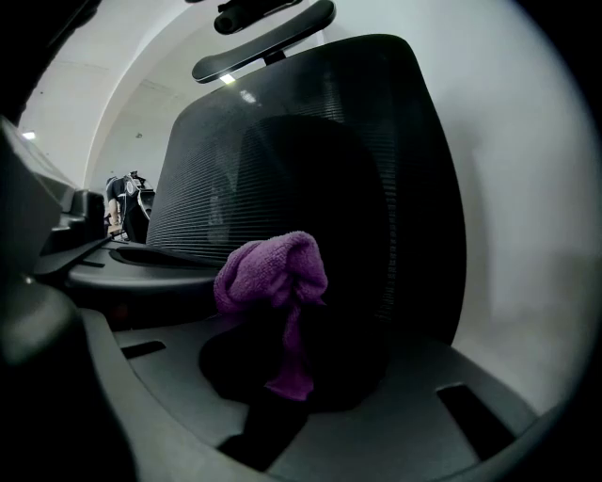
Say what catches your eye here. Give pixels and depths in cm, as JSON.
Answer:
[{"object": "cloth", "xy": [271, 268], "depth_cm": 8.3}]

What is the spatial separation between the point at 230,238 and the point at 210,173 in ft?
0.335

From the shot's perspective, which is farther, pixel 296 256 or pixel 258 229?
pixel 258 229

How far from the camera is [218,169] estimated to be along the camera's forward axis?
0.160m

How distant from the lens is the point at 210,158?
171 millimetres

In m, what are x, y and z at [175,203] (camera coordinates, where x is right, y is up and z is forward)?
(-0.203, 0.057, 0.193)

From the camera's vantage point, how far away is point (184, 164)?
19.6 centimetres

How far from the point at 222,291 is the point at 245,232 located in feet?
0.217

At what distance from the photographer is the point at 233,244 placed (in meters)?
0.141

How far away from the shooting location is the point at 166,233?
7.75 inches

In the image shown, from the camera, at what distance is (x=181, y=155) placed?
0.207 metres

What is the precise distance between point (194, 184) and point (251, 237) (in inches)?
5.56

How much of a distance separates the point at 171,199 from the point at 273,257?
249 mm

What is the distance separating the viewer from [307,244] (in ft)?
0.287

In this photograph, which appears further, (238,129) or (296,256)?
(238,129)

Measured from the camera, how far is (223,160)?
15.9 cm

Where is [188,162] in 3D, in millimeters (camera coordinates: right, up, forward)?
(-185, 129, 192)
